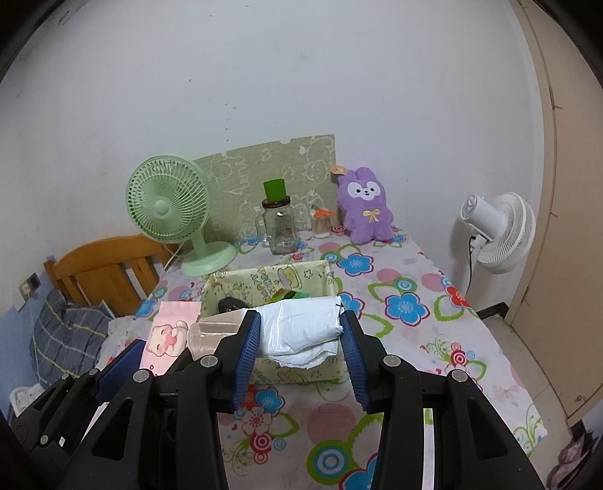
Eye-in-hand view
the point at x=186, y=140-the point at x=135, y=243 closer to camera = the point at x=186, y=140
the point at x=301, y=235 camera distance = 70 centimeters
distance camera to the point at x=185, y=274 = 59 centimeters
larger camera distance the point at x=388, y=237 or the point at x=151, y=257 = the point at x=151, y=257
